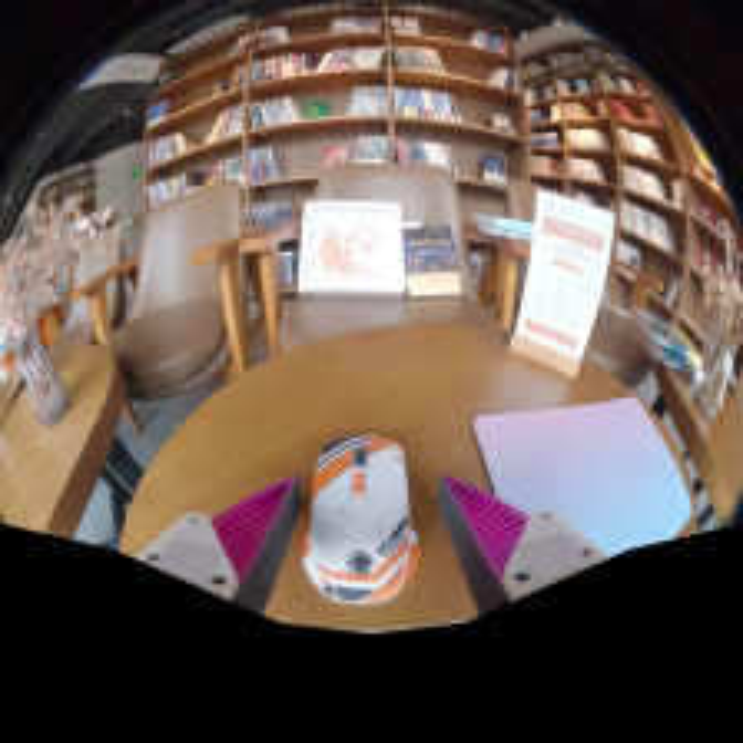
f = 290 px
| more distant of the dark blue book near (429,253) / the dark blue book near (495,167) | dark blue book near (495,167) |
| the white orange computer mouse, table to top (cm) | 3.8 |
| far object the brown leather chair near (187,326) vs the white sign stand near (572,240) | brown leather chair |
